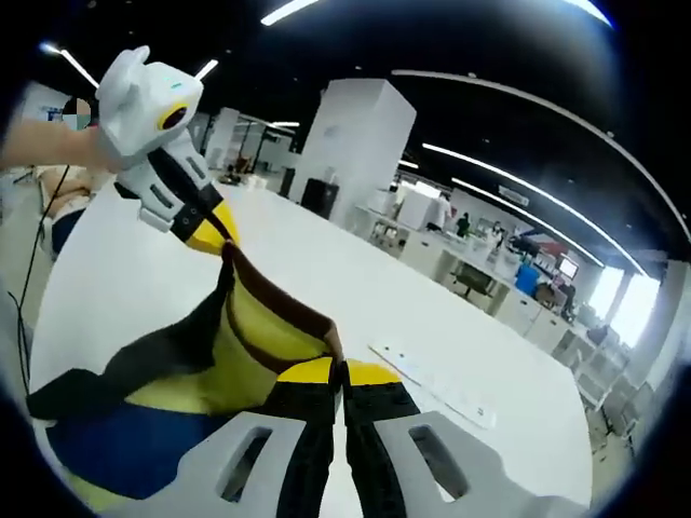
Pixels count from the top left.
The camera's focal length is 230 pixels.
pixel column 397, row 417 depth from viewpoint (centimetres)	6.0
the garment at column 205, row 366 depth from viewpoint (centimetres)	19.9
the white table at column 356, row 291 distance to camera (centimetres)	59.3
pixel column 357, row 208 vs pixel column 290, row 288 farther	pixel column 357, row 208
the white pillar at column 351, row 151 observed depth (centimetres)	264.6
